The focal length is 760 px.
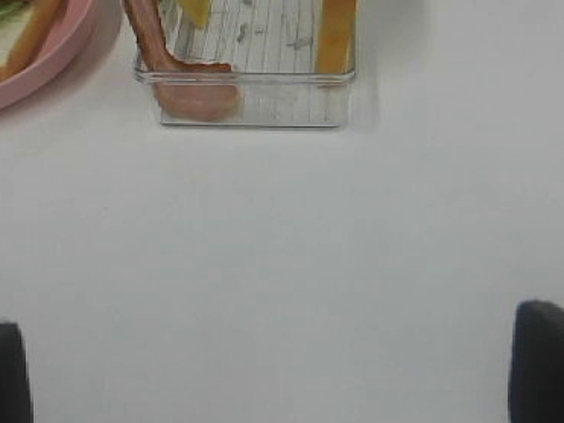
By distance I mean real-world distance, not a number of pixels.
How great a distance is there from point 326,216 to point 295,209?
0.72 inches

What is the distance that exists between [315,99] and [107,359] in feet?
0.628

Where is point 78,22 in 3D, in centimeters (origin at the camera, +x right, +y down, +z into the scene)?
(-13.6, -12.6, 49.7)

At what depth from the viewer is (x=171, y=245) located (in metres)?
0.426

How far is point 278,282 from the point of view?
1.339 ft

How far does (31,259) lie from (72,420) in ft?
0.330

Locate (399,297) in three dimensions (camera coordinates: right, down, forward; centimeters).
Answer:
(6.1, 4.4, 40.1)

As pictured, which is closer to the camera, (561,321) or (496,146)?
(561,321)

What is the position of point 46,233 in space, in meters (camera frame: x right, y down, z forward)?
(-0.135, 0.013, 0.434)

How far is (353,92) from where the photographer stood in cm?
49.4

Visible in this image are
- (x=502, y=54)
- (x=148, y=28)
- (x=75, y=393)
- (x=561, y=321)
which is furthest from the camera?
(x=502, y=54)

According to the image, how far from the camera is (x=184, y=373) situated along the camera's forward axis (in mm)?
379

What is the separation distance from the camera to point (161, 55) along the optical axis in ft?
1.505

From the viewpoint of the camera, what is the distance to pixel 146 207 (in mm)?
443

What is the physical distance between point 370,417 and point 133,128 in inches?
9.24

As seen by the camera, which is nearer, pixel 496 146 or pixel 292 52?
pixel 496 146

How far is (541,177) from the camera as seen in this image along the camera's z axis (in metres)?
0.446

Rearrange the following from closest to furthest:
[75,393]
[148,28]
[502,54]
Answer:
[75,393] → [148,28] → [502,54]

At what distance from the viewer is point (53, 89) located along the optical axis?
507 mm

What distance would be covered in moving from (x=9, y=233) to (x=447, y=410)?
25.6 centimetres

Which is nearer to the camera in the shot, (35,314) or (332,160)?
(35,314)

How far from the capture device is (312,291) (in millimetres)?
404
